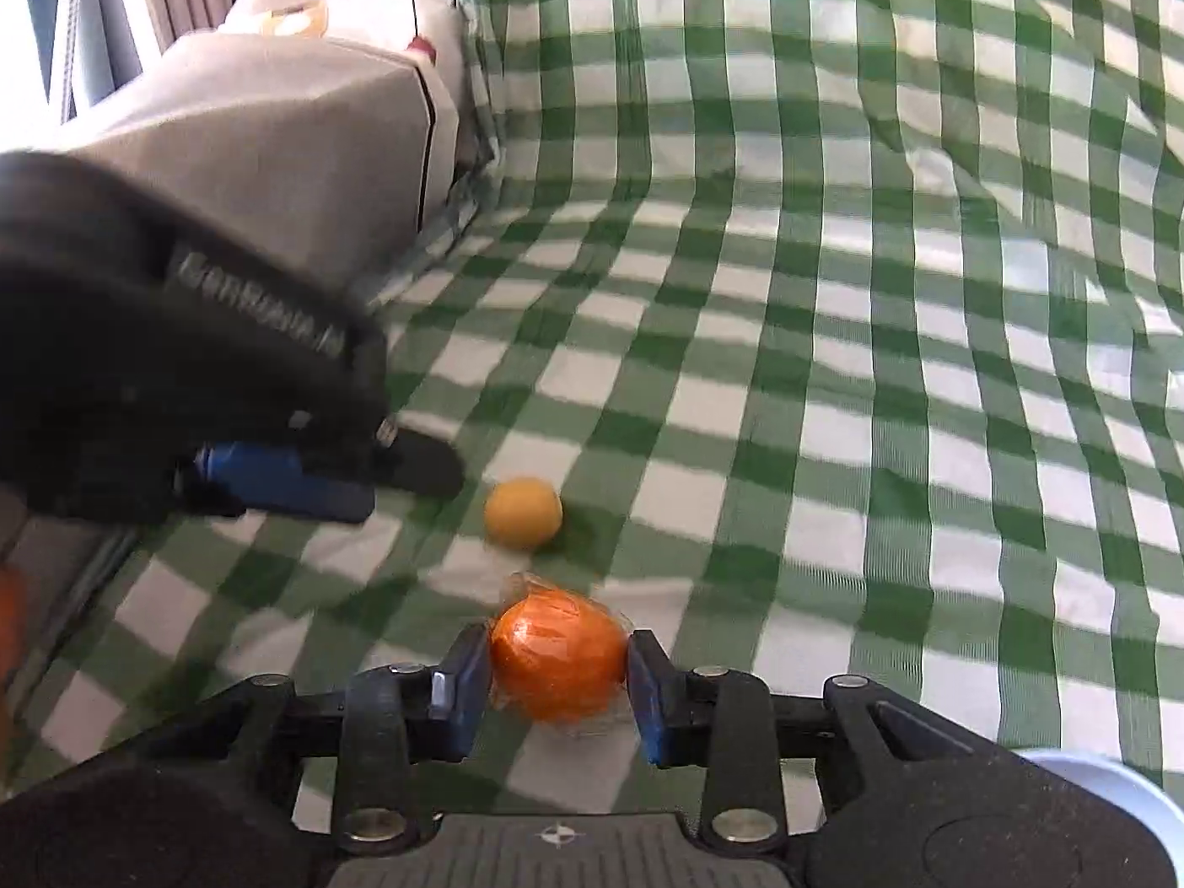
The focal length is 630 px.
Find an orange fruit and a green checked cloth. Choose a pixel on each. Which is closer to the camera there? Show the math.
Orange fruit: pixel (559, 653), depth ≈ 12.6 cm
Green checked cloth: pixel (841, 272), depth ≈ 33.7 cm
Comparison: 12.6 < 33.7
Closer to the camera: orange fruit
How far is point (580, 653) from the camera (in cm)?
12.6
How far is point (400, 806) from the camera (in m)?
0.061
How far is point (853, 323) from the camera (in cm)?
31.1
